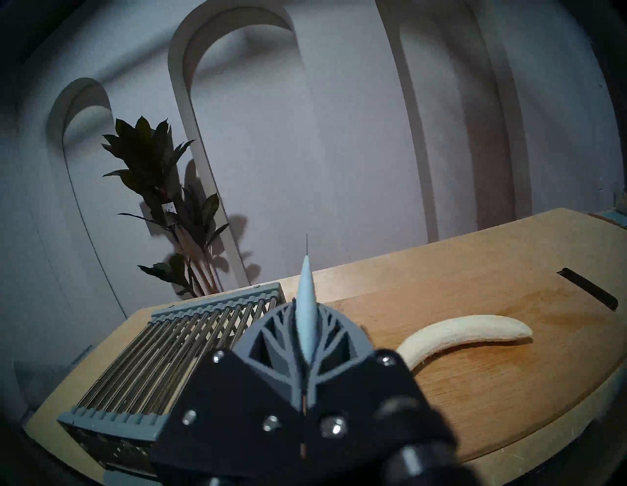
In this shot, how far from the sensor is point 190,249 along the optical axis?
56.92 inches

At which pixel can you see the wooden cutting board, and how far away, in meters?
(509, 379), 0.174 meters

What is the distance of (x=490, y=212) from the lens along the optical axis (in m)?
1.592

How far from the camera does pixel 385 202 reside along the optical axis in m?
1.446

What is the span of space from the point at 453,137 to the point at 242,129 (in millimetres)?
1408

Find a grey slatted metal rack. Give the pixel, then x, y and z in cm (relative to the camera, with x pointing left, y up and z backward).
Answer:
[163, 356], at (16.8, -13.6, -25.8)

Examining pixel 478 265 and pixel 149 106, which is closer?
pixel 478 265

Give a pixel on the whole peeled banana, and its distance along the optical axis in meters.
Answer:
(468, 335), 0.222 meters

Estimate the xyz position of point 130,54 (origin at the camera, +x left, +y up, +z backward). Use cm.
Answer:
(113.9, 120.7, -120.7)

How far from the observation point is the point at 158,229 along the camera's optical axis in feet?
5.055

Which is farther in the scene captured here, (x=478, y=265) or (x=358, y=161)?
(x=358, y=161)

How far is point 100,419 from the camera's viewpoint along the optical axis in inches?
6.15

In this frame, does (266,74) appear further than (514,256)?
Yes

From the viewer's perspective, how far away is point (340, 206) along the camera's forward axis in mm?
1484

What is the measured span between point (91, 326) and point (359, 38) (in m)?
2.964

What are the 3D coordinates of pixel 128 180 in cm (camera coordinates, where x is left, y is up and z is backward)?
(94.6, 32.1, -115.4)

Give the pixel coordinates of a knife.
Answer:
(307, 321)

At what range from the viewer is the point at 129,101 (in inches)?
51.15

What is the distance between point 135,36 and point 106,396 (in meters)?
1.992

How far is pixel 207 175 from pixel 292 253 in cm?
79.3

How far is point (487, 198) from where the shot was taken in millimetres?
1565
